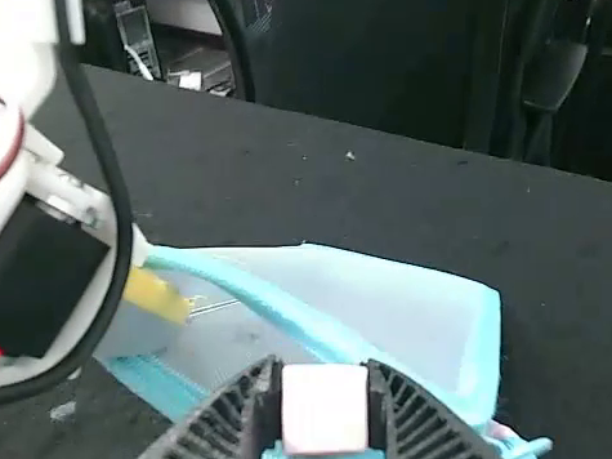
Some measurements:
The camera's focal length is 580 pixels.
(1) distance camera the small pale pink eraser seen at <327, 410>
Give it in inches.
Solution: 5
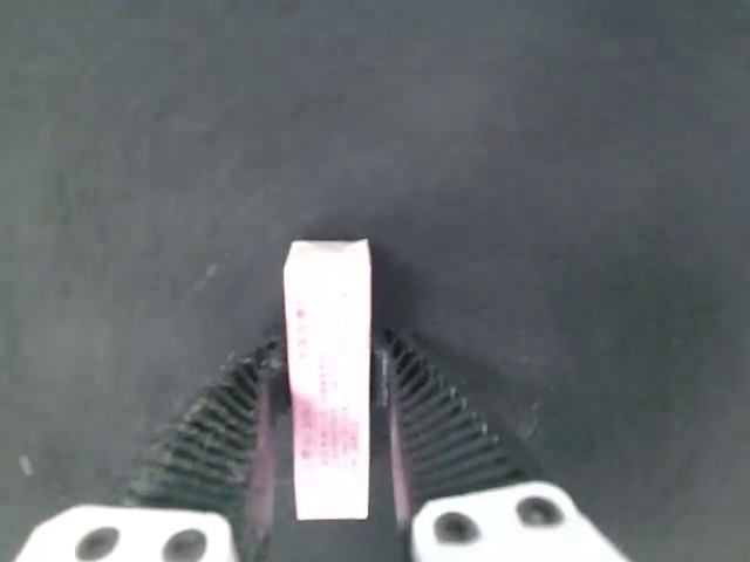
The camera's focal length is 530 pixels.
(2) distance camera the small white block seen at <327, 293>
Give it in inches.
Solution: 4
